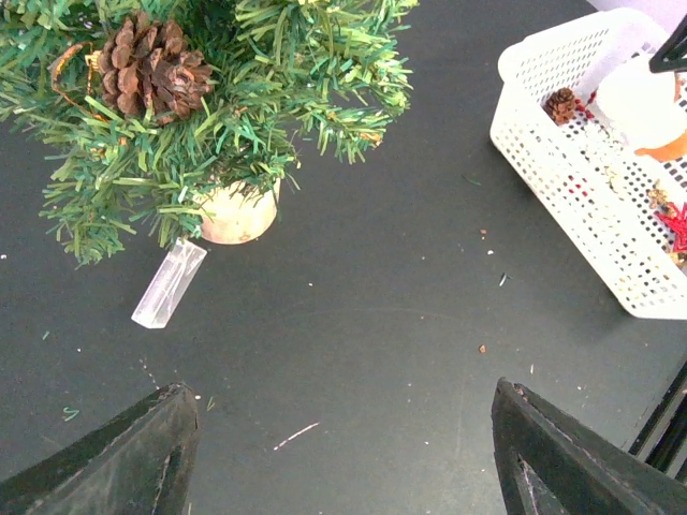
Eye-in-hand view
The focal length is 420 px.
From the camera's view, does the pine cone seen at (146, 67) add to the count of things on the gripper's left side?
yes

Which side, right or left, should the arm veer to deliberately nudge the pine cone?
left

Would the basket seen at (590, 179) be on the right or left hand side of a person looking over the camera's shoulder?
right

